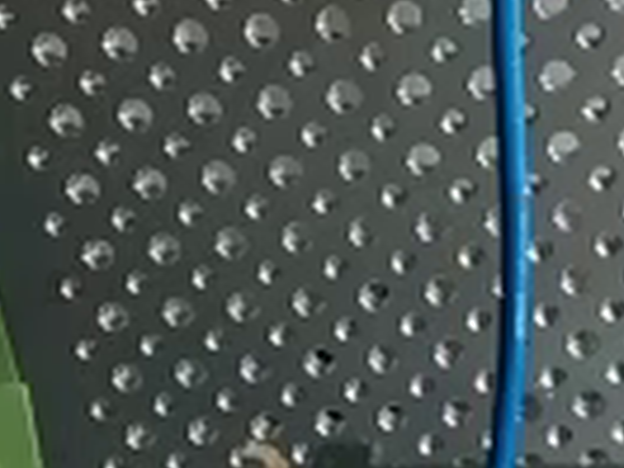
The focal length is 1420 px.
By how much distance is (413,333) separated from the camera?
42.4 cm

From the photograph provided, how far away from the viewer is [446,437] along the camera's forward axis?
43.2 cm

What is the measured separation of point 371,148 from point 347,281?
41 mm

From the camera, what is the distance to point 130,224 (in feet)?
1.42

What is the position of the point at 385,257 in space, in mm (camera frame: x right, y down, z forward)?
(21, 7, 417)

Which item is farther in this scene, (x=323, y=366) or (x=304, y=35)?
(x=323, y=366)

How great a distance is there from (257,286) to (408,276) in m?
0.04

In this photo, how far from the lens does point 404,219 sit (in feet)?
1.35

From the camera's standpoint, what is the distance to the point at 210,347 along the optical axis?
1.434 ft

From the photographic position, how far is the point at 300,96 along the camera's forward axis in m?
0.41

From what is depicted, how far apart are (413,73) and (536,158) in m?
0.04

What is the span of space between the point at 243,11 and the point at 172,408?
126mm

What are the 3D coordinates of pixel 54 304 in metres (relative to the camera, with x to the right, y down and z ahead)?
(-0.076, 0.022, 0.442)

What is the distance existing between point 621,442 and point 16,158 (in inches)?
7.73

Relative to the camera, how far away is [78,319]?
0.44 metres

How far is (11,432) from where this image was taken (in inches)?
18.07

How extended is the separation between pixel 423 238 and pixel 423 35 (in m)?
0.06

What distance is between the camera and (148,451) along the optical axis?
0.45 m

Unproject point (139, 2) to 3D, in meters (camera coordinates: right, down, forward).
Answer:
(-0.046, -0.063, 0.409)
